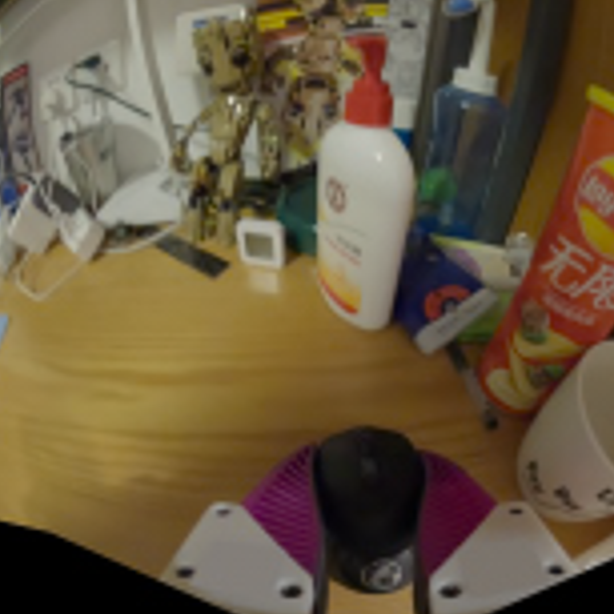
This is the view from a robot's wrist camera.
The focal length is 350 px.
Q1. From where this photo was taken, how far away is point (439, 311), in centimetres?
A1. Approximately 24.9 centimeters.

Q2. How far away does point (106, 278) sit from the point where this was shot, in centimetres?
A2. Approximately 33.3 centimeters.

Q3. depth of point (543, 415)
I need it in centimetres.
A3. Approximately 15.9 centimeters.

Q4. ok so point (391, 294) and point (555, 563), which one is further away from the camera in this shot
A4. Point (391, 294).

